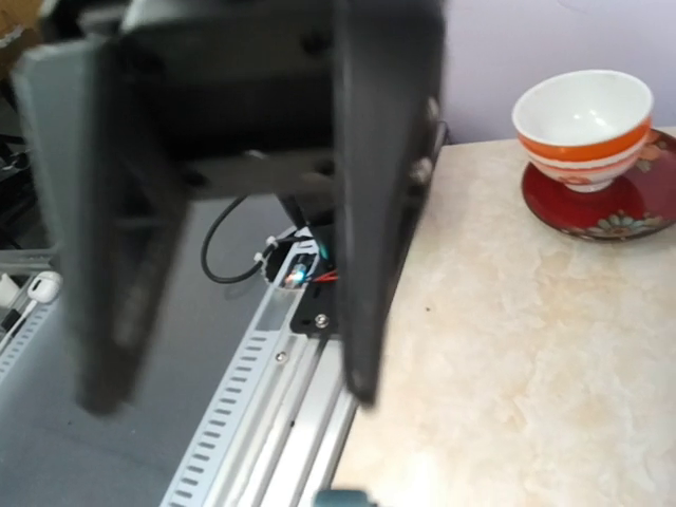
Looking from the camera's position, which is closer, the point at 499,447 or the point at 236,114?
the point at 236,114

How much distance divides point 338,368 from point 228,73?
1.115 ft

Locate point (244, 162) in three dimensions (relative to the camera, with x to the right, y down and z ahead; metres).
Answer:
(-0.025, -0.025, 0.148)

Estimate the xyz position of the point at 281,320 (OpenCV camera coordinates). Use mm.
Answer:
(-47, 62, 492)

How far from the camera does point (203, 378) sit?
0.475 metres

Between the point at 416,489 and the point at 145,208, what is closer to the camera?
the point at 145,208

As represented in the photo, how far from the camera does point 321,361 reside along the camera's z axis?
1.445 feet

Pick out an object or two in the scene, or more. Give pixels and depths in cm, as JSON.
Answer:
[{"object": "bowl", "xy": [582, 113], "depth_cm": 45.4}, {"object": "red saucer", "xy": [606, 201], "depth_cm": 43.8}]

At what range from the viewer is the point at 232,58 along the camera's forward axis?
0.115 m

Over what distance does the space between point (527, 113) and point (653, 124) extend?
0.195m

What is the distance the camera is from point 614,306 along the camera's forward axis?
0.372m

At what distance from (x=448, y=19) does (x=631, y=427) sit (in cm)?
42.8

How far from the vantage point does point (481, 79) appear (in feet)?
1.881

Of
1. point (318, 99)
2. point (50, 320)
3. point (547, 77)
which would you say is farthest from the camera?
point (50, 320)

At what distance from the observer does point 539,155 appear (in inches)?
16.52

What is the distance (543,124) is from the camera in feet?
1.498

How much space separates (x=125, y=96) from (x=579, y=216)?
41.1 centimetres

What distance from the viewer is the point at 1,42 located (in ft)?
16.397
